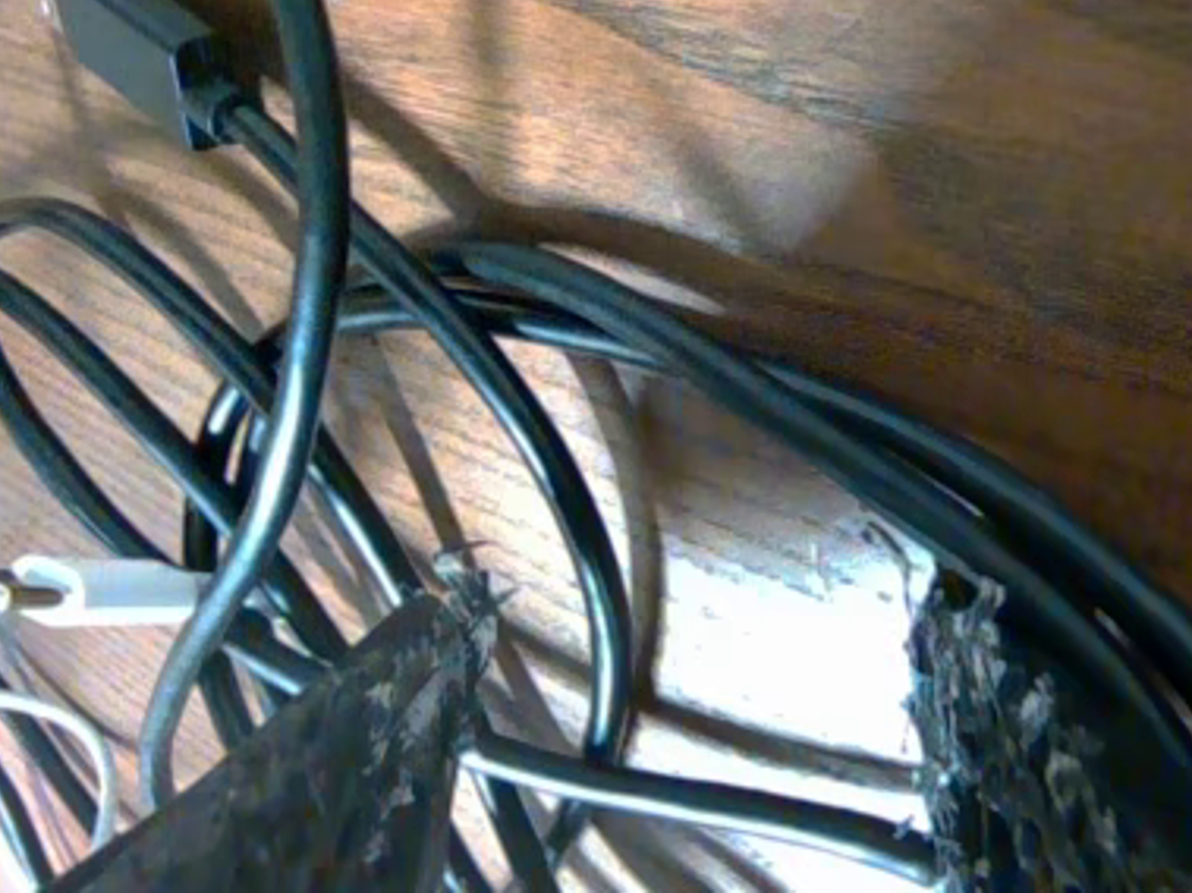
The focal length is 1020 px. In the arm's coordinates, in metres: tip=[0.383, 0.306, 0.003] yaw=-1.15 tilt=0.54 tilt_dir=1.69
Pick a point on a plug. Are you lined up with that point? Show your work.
Plug: at (149, 45)
Spot straight below the gripper: (743, 620)
Error right in the image ≈ -0.072 m
Error up in the image ≈ 0.057 m
Image right, in the arm's axes = (cos(yaw), sin(yaw)) = (cos(-1.15), sin(-1.15)) = (0.408, -0.913)
Image up, in the arm's axes = (-sin(yaw), cos(yaw)) = (0.913, 0.408)
Move = error right × image right + error up × image up = -0.072 × (0.408, -0.913) + 0.057 × (0.913, 0.408) = (0.023, 0.089) m
Goal = tip + move = (0.383, 0.306) + (0.023, 0.089) = (0.406, 0.395) m
Length of the move = √(0.023² + 0.089²) = 0.092 m
Lined up (within 0.02 m)? 0.092 ≥ 0.02, so no
